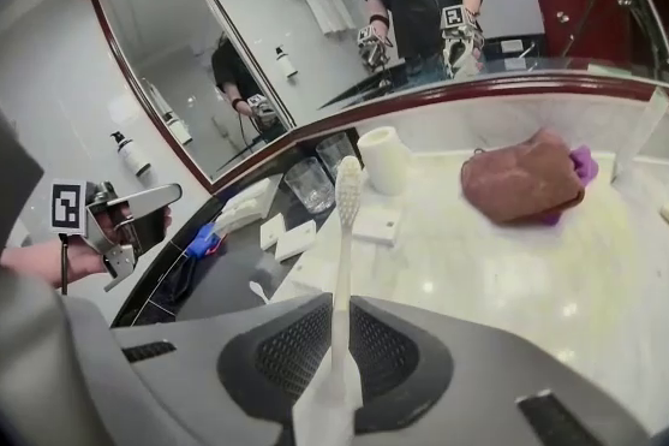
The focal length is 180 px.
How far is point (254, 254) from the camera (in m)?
0.369
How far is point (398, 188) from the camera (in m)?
0.302
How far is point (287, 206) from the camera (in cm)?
46.3
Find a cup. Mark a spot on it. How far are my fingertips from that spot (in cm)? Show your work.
Where the fingertips would meet: pixel (331, 284), depth: about 10.7 cm
Cup: pixel (308, 178), depth: about 33.1 cm
Forward = object depth - fingertip depth = 33.1 - 10.7 = 22.4 cm
Right of the fingertips: about -5.8 cm
Down from the fingertips: about -9.3 cm
Total distance = sqrt(forward^2 + right^2 + down^2) = sqrt(22.4^2 + (-5.8)^2 + (-9.3)^2) = 24.9 cm
